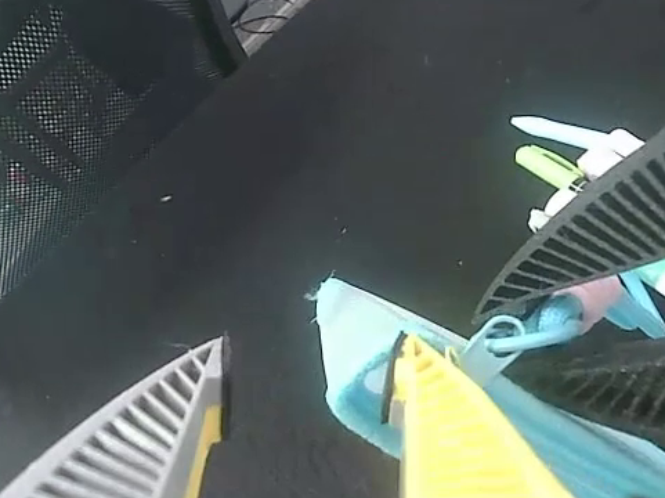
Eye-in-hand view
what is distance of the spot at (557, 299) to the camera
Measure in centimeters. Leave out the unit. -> 18
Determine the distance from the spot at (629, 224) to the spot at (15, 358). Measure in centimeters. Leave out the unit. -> 54
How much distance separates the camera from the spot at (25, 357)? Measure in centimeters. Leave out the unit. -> 54
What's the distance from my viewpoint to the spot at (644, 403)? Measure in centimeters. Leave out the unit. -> 16
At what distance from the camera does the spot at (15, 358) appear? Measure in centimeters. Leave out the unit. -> 55
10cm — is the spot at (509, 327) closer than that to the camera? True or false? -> false
